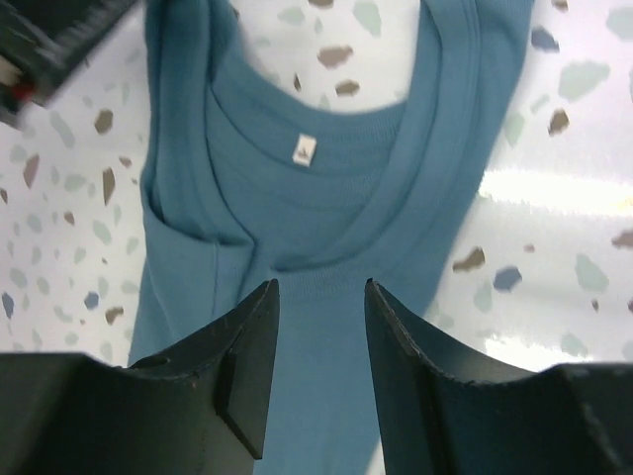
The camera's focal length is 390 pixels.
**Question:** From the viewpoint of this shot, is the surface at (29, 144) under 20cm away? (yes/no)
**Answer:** No

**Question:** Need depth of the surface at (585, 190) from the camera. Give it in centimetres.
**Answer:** 20.2cm

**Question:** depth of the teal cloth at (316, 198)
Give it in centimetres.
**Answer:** 23.9cm

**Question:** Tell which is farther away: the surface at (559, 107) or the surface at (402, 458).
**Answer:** The surface at (559, 107)

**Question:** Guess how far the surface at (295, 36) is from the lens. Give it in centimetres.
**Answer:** 23.3cm

